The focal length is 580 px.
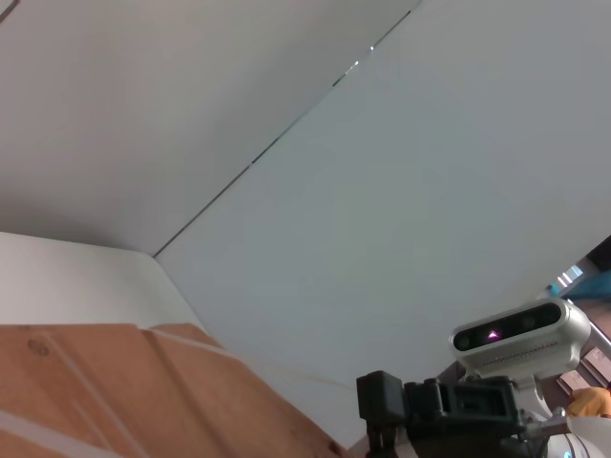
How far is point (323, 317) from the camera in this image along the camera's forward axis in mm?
785

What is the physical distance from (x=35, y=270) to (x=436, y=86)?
53.7 cm

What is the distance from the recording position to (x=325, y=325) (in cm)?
78.2

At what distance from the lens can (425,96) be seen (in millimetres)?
768

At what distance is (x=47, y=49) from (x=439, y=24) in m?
0.49

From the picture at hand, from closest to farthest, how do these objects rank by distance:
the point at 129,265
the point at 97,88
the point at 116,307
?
the point at 97,88
the point at 116,307
the point at 129,265

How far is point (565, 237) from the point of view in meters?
0.69

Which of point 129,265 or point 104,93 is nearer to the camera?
point 104,93

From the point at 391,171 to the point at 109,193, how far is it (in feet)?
1.21

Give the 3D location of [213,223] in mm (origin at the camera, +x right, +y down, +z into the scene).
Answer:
(-128, -12, 866)

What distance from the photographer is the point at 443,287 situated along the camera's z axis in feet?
2.40

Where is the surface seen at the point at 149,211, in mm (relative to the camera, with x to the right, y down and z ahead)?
(-210, -28, 819)

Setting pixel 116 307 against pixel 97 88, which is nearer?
pixel 97 88

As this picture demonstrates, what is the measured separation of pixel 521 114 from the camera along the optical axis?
0.72 meters

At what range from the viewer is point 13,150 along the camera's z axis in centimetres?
61.9

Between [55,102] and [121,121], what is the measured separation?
82mm

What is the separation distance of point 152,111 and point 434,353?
0.45m

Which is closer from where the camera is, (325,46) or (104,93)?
(104,93)

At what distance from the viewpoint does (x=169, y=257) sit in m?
0.89

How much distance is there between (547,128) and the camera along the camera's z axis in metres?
0.71

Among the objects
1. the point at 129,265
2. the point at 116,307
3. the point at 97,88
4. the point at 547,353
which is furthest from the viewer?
the point at 129,265

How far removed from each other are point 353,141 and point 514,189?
0.22 metres

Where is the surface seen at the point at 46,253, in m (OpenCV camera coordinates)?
(-0.295, 0.025, 0.686)
